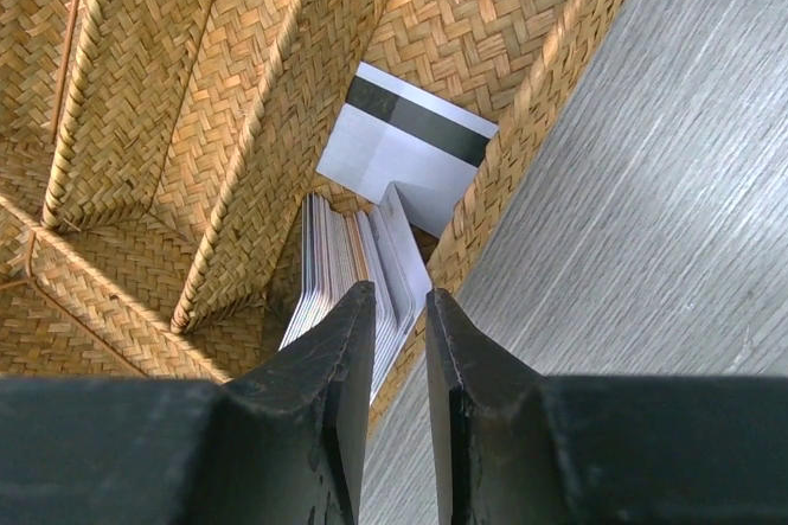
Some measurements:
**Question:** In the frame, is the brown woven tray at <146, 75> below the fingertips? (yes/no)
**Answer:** No.

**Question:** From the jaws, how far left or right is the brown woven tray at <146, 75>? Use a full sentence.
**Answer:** I need to move sideways to line up with the brown woven tray at <146, 75>, and the move is 4.6 inches left.

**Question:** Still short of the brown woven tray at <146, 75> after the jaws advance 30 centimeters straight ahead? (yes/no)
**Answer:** no

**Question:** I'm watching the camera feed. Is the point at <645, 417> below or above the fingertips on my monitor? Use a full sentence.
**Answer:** In the frame, the point at <645, 417> is below the fingertips.

